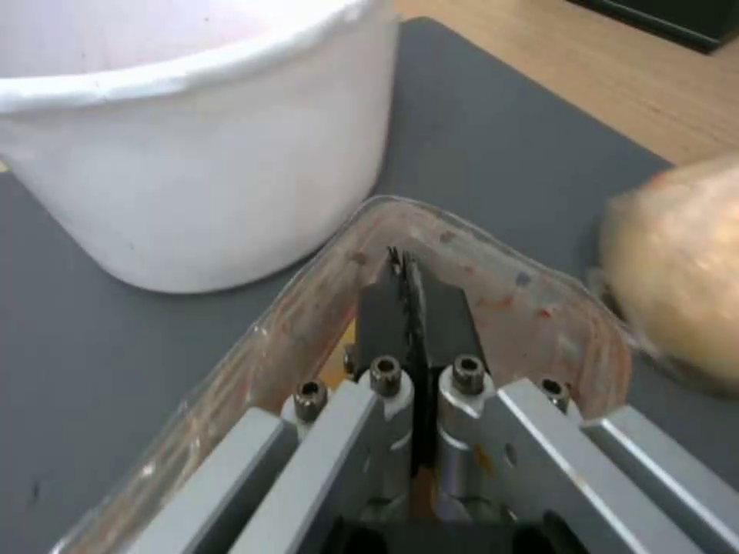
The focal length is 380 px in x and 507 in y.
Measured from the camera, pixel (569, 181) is 8.5 in away.
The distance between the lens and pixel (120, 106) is 4.2 in.
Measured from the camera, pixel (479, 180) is 8.7 in away.
